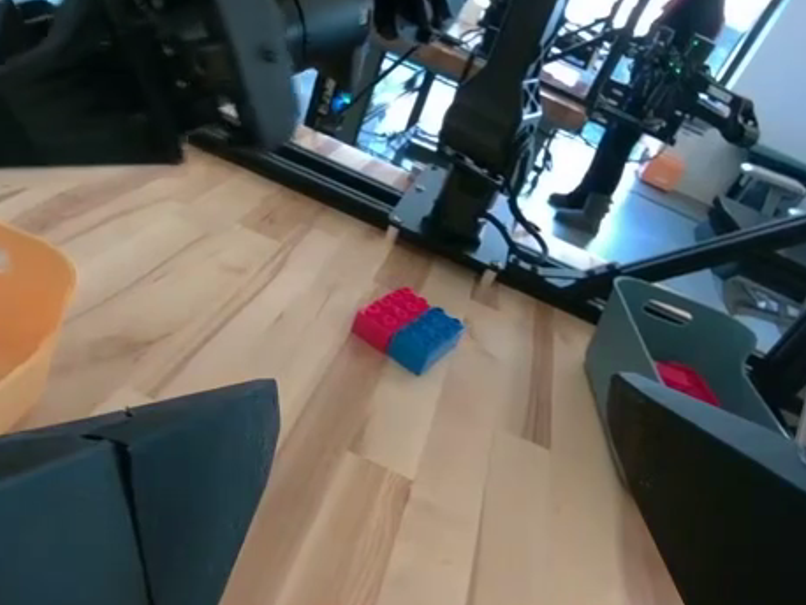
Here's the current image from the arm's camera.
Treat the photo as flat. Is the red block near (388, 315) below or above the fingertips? Above.
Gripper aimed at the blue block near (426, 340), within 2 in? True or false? False.
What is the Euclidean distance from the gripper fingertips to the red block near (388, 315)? Roughly 12.8 in.
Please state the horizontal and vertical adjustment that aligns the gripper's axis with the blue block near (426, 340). Right 0.6 in / down 4.5 in.
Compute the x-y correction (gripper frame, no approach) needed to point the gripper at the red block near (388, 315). Left 0.5 in / down 4.0 in.
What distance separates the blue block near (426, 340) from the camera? Roughly 16.6 in.
